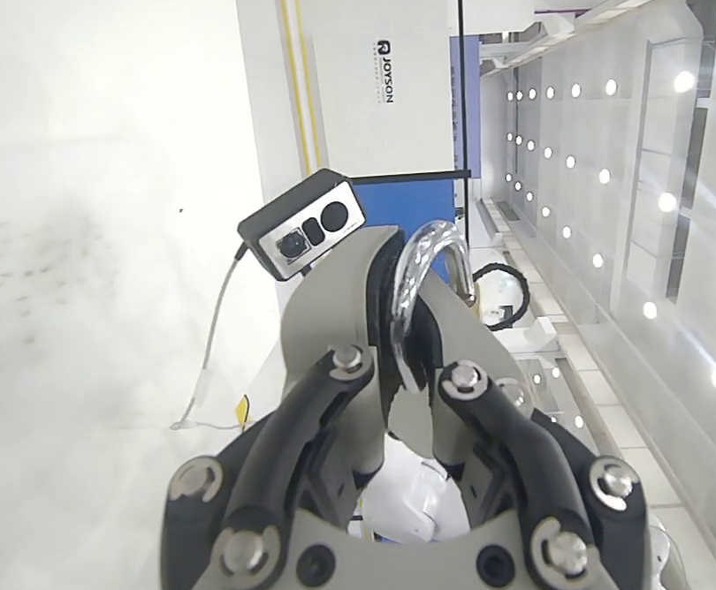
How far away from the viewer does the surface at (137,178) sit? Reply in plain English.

It's roughly 0.39m from the lens.

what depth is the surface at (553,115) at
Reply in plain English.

Around 6.95m.

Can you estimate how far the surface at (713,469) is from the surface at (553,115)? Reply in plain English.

Around 5.92m.

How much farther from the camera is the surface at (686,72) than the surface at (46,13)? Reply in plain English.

Approximately 4.03m.

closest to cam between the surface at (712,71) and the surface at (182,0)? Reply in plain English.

The surface at (182,0) is closer to the camera.

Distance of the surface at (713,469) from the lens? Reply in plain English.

4.54m, roughly.

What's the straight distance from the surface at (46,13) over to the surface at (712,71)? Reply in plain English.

Best guess: 6.02m.

